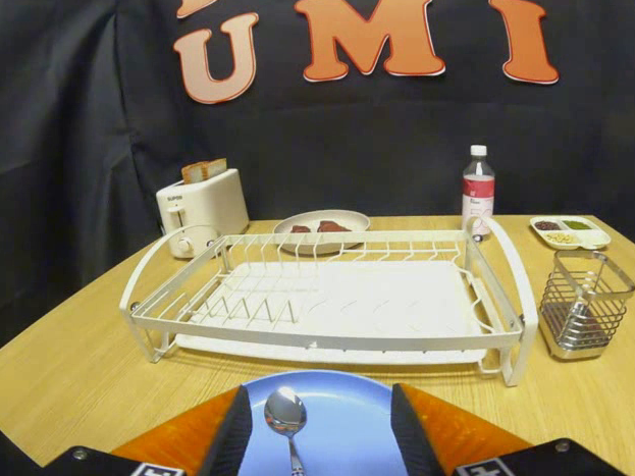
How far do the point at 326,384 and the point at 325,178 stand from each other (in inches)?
26.86

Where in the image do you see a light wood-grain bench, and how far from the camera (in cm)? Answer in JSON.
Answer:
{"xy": [84, 374], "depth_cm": 32.9}

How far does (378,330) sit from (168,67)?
40.42 inches

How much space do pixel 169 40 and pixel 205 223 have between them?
753mm

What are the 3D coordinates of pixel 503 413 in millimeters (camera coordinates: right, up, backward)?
(159, -168, -214)

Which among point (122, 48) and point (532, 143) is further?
point (122, 48)

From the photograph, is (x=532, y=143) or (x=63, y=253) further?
(x=63, y=253)

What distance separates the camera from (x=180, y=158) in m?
0.98

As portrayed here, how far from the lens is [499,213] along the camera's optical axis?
76.6cm

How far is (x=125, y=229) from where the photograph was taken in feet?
3.15

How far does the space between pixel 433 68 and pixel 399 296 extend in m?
0.62

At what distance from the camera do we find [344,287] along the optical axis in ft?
1.53

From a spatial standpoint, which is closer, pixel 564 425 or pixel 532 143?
pixel 564 425

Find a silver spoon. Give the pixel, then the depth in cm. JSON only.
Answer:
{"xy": [295, 461], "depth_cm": 20.0}

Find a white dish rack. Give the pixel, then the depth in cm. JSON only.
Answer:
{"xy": [328, 299], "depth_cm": 44.4}

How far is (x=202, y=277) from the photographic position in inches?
21.50

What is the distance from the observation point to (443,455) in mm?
80

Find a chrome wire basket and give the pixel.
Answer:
(584, 304)

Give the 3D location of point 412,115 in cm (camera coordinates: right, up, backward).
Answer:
(22.7, 34.1, -73.4)

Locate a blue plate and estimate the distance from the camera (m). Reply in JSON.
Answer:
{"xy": [349, 465], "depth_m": 0.195}

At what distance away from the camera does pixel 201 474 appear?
0.236ft

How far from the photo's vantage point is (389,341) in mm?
261
